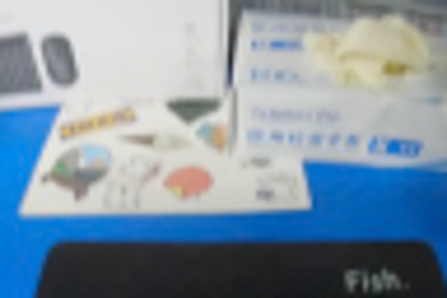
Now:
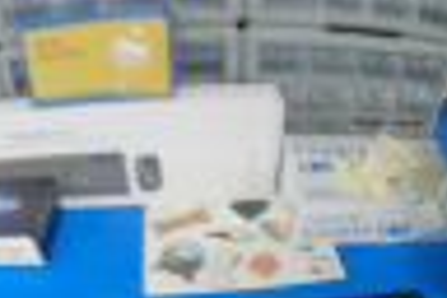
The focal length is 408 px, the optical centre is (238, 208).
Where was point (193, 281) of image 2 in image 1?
[83, 198]
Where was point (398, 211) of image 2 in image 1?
[400, 112]
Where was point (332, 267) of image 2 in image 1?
[294, 193]
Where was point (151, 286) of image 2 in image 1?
[30, 203]
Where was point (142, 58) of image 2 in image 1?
out of view
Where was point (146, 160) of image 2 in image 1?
[54, 42]
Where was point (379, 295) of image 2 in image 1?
[362, 242]
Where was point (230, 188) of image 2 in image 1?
[167, 81]
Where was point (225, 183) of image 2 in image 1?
[159, 74]
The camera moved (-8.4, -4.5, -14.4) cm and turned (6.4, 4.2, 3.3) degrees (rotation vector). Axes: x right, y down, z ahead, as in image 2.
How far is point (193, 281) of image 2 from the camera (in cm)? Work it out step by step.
Same point in image 1: (83, 198)
Lens distortion: too large to triangulate
Depth by eye: about 41.4 cm
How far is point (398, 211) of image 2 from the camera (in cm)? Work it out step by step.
Same point in image 1: (400, 112)
Lens distortion: too large to triangulate
Depth by eye: about 42.7 cm
